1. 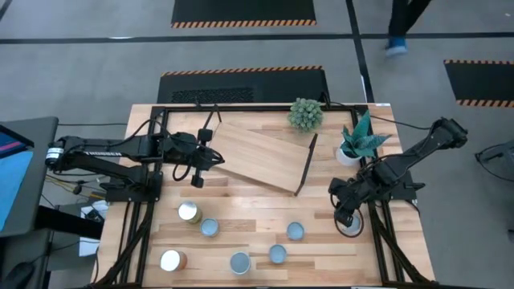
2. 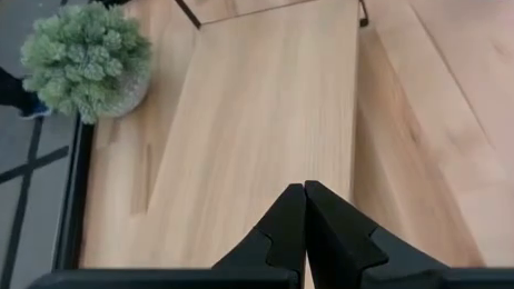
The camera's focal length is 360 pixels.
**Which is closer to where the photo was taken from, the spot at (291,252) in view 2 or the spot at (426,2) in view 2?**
The spot at (291,252) in view 2

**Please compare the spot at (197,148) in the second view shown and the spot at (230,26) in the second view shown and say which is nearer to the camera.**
The spot at (197,148) in the second view shown

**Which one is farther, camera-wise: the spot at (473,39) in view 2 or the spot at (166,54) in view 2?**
The spot at (166,54) in view 2

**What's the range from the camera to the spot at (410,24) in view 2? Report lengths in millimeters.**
370 millimeters

